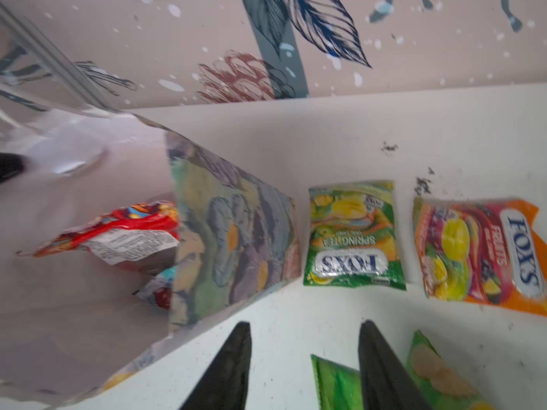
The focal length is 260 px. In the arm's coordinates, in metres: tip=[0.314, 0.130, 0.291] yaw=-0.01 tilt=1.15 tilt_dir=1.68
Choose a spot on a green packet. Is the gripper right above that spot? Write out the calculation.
Green packet: at (353, 257)
Spot straight below the gripper: (350, 374)
Offset right in the picture: about 0.007 m
Offset up in the picture: about 0.128 m
Picture right, in the arm's axes = (cos(yaw), sin(yaw)) = (cos(-0.01), sin(-0.01)) = (1.000, -0.010)
Picture up, in the arm's axes = (-sin(yaw), cos(yaw)) = (0.010, 1.000)
Move = offset right * picture right + offset up * picture up = 0.007 * (1.000, -0.010) + 0.128 * (0.010, 1.000) = (0.008, 0.128) m
New position = tip + move = (0.314, 0.130) + (0.008, 0.128) = (0.322, 0.258) m
Distance to move = sqrt(0.008^2 + 0.128^2) = 0.128 m
Lined up (within 0.02 m)? 0.128 >= 0.02, so no
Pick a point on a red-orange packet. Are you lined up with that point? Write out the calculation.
Red-orange packet: at (486, 262)
Spot straight below the gripper: (350, 374)
Offset right in the picture: about 0.159 m
Offset up in the picture: about 0.107 m
Picture right, in the arm's axes = (cos(yaw), sin(yaw)) = (cos(-0.01), sin(-0.01)) = (1.000, -0.010)
Picture up, in the arm's axes = (-sin(yaw), cos(yaw)) = (0.010, 1.000)
Move = offset right * picture right + offset up * picture up = 0.159 * (1.000, -0.010) + 0.107 * (0.010, 1.000) = (0.160, 0.105) m
New position = tip + move = (0.314, 0.130) + (0.160, 0.105) = (0.474, 0.235) m
Distance to move = sqrt(0.160^2 + 0.105^2) = 0.191 m
Lined up (within 0.02 m)? 0.191 >= 0.02, so no
